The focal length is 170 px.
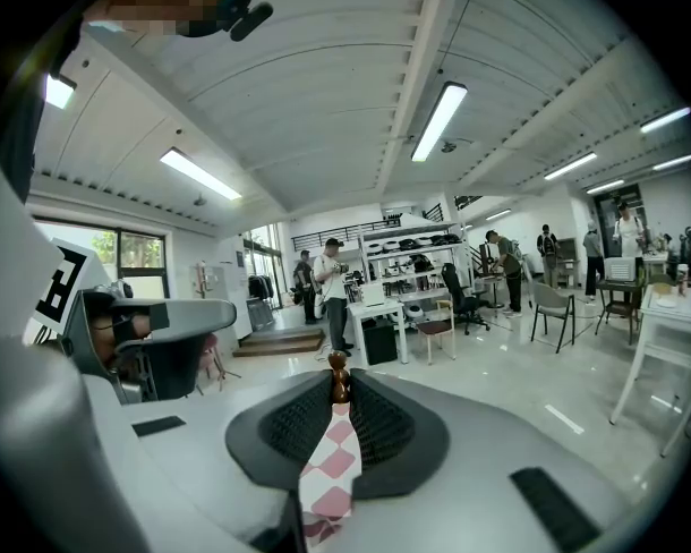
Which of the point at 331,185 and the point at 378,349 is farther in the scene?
the point at 331,185

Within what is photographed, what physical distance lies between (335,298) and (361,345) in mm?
803

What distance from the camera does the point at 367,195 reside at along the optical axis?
3.291 metres

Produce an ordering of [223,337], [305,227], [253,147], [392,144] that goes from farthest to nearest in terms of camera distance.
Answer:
[305,227], [223,337], [392,144], [253,147]

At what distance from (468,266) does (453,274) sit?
1.203m

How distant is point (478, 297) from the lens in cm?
221.2

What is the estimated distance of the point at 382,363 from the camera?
201.3 centimetres

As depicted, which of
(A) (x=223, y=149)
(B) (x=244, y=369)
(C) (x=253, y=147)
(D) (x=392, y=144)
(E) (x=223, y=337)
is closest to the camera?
(A) (x=223, y=149)

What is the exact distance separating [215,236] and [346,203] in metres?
2.983

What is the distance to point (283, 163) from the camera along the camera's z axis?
2.091m

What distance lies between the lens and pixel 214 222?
3.113 m

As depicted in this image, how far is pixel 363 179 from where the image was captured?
2920 millimetres

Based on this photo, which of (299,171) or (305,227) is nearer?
(299,171)

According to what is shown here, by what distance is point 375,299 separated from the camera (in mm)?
2088

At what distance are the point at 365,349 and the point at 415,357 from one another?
2.181ft

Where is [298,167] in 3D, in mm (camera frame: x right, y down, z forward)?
(-691, -1628, 2247)

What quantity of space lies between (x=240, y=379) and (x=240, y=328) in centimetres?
140.5

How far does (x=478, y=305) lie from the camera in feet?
7.213

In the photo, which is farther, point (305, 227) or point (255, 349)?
point (305, 227)

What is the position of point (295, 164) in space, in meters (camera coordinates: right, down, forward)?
(-0.724, -1.625, 2.180)

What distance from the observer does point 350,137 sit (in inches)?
72.27

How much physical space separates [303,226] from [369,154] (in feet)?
13.384

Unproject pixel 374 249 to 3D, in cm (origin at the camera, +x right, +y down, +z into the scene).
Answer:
(50.0, -46.2, 291.1)
